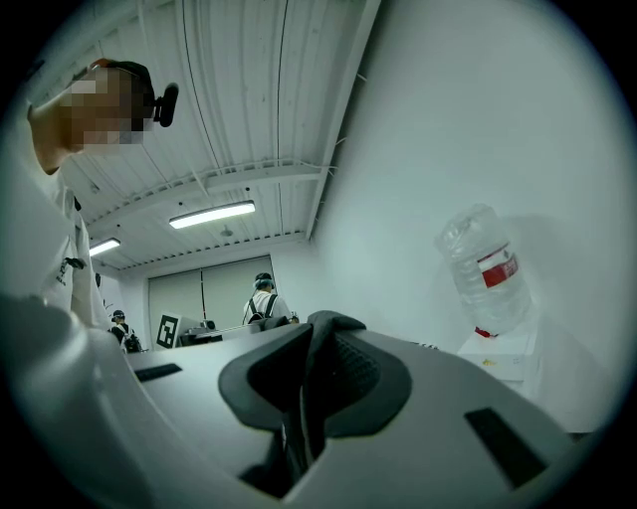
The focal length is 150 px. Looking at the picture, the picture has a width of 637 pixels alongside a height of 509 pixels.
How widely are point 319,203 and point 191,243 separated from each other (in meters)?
2.870

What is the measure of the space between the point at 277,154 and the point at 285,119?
0.448 m

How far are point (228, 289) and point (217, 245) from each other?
107.8 centimetres

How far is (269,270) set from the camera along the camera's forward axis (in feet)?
11.202

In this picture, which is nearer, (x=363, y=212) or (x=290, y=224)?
(x=363, y=212)

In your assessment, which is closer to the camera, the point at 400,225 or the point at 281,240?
the point at 400,225

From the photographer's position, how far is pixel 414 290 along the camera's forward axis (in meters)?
0.999

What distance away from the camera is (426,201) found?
2.568 feet

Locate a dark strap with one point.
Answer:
(308, 393)

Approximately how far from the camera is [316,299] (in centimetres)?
312.5

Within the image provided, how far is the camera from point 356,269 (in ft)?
6.081

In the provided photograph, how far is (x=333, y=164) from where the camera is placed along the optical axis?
186.8 cm

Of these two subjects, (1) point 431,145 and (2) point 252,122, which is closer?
(1) point 431,145

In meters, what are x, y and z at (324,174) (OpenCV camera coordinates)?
(0.087, -1.013, 1.891)

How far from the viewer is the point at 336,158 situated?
1767mm

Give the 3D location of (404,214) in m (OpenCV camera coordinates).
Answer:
(0.624, -0.256, 0.983)

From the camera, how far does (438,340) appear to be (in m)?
0.783

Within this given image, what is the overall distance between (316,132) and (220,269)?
11.437ft
